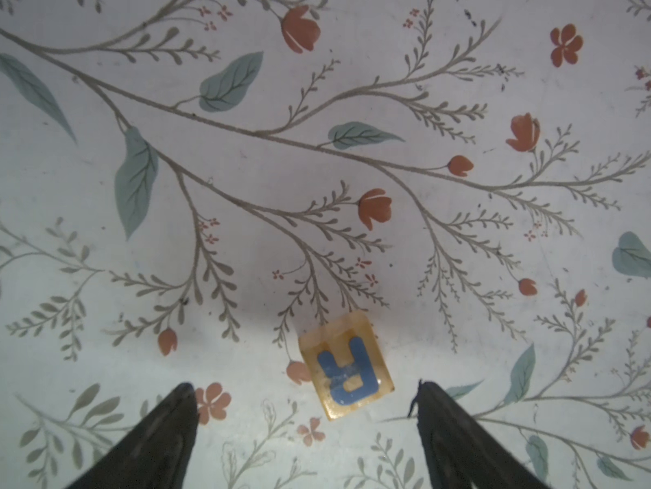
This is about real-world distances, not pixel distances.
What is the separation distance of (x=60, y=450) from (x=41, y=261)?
0.075 metres

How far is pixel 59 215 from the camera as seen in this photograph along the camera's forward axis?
0.337 feet

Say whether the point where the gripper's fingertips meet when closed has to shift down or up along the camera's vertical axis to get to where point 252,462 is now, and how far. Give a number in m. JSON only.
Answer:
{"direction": "down", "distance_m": 0.040}

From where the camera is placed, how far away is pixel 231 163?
0.111m

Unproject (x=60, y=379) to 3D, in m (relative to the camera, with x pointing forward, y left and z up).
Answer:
(0.107, 0.109, -0.052)

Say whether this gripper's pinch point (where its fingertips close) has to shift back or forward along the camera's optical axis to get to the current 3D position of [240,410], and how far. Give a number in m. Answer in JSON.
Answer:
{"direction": "forward", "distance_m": 0.024}

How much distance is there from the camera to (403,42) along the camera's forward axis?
117 mm

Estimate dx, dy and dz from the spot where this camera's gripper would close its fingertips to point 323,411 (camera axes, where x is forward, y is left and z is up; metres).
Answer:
(0.029, -0.005, -0.020)

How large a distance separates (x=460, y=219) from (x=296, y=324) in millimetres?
85

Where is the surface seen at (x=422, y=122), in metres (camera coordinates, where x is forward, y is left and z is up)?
(0.120, -0.041, 0.049)

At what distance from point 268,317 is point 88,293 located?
2.88 inches

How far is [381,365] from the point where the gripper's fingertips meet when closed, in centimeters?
3.3

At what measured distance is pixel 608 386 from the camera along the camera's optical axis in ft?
0.467

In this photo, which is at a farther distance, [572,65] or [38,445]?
[572,65]

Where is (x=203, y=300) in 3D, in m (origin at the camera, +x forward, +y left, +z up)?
(0.113, 0.052, -0.022)

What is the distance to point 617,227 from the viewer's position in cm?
13.7

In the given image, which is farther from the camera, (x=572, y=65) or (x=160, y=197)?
(x=572, y=65)

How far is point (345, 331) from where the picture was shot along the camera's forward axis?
10.8 centimetres

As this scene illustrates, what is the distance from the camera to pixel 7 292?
0.102 meters

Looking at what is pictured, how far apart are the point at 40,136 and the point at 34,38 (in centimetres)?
3.4

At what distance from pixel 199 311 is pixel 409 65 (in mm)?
132

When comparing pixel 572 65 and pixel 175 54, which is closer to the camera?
pixel 175 54

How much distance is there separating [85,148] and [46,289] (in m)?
0.055

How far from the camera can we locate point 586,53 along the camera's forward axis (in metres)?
0.129

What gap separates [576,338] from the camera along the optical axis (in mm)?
138
